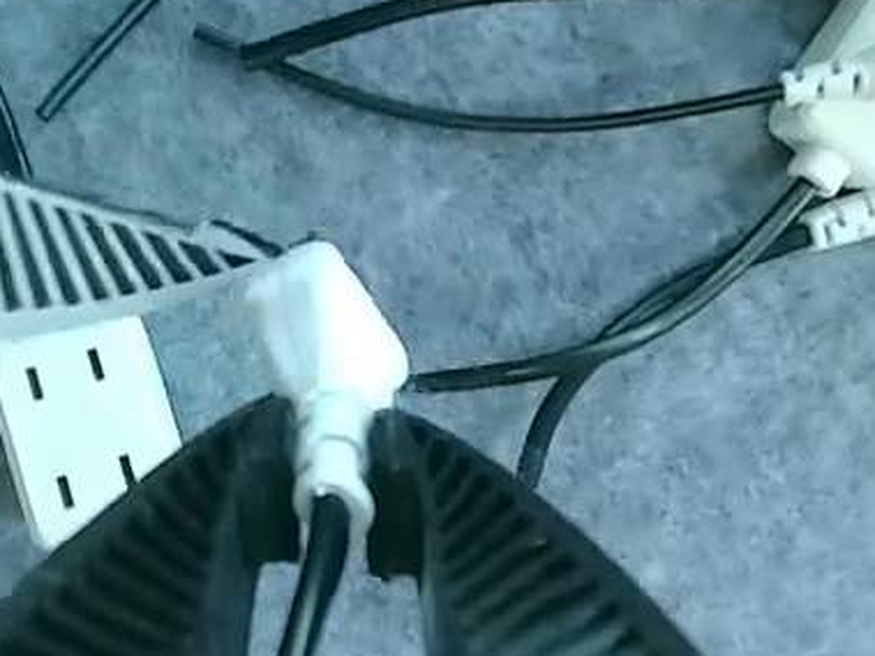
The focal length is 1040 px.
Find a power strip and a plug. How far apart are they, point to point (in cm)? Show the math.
Power strip: pixel (84, 437), depth: about 19.8 cm
Plug: pixel (324, 331), depth: about 12.8 cm
Gap across the image: about 5.8 cm
Depth gap = 19.8 - 12.8 = 7.0 cm
Distance = sqrt(gap across the image^2 + depth gap^2) = sqrt(5.8^2 + 7.0^2) = 9.1 cm
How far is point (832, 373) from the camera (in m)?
0.243
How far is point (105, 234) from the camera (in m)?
0.130
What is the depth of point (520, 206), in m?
0.232
